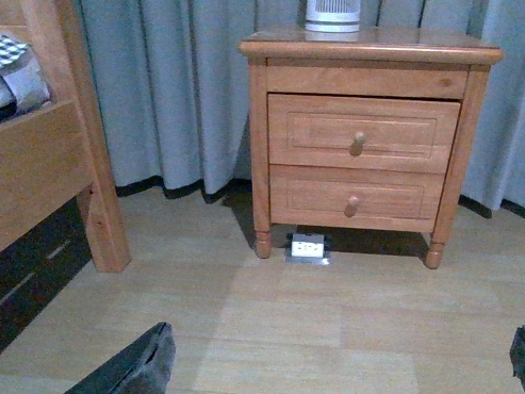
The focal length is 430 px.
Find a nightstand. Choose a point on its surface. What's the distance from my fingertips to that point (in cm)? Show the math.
Where the fingertips would meet: at (340, 341), depth ≈ 10.2 cm
Nightstand: at (363, 117), depth ≈ 81.6 cm
Forward = object depth - fingertip depth = 81.6 - 10.2 = 71.4 cm
Right of the fingertips ≈ 10.8 cm
Down from the fingertips ≈ -28.0 cm
Straight-line distance = sqrt(forward^2 + right^2 + down^2) = sqrt(71.4^2 + 10.8^2 + (-28.0)^2) = 77.5 cm
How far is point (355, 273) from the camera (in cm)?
101.2
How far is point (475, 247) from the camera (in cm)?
111.9
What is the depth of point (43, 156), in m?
0.690
